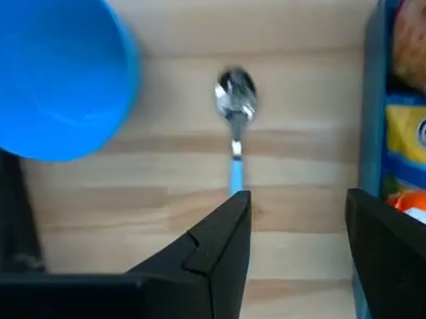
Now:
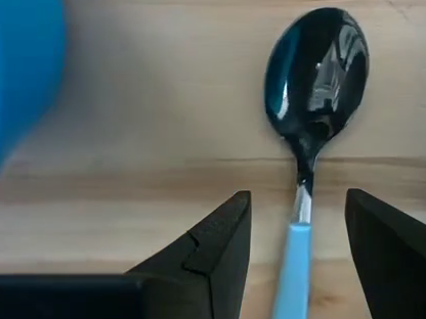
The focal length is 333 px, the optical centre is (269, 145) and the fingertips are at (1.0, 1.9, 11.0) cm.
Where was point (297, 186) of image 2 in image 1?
[233, 142]
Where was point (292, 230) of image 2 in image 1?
[232, 164]
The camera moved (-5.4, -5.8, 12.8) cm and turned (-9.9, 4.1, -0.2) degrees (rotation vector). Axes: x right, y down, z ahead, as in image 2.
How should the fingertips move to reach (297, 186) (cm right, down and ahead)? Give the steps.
Match in image 1: (233, 142)
Lens distortion: small
With the camera's turn undone = (233, 142) rotated by (9.9, -4.1, 0.2) degrees = (208, 83)
Shift in y = 83 - 186 = -103 px
Pixels from centre = 83 - 145 = -62 px
Depth = (focal length × move down - pixels from centre × move ahead) / shift = (333 × (-5.8) - (-62) × 12.8) / (-103) = (-1931.4 - (-793.6)) / (-103) = -1137.8 / (-103) = 11.0 cm
Right of the camera = (x - centre x) × depth / focal length = (297 - 269) × 11.0 / 333 = 0.9 cm
Down from the camera = (y - centre y) × depth / focal length = (186 - 145) × 11.0 / 333 = 1.4 cm
Offset = (right, down, depth) - fingertips = (0.9, 1.4, 11.0) - (1.0, 1.9, 11.0) = (-0.1, -0.5, 0.0) cm
Between the fingers? yes
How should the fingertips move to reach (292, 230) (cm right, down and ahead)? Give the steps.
Match in image 1: (232, 164)
Lens distortion: small
With the camera's turn undone = (232, 164) rotated by (9.9, -4.1, 0.2) degrees = (207, 106)
Shift in y = 106 - 230 = -124 px
Pixels from centre = 106 - 145 = -39 px
Depth = (focal length × move down - pixels from centre × move ahead) / shift = (333 × (-5.8) - (-39) × 12.8) / (-124) = (-1931.4 - (-499.2)) / (-124) = -1432.2 / (-124) = 11.6 cm
Right of the camera = (x - centre x) × depth / focal length = (292 - 269) × 11.6 / 333 = 0.8 cm
Down from the camera = (y - centre y) × depth / focal length = (230 - 145) × 11.6 / 333 = 3.0 cm
Offset = (right, down, depth) - fingertips = (0.8, 3.0, 11.6) - (1.0, 1.9, 11.0) = (-0.2, 1.1, 0.6) cm
Between the fingers? maybe
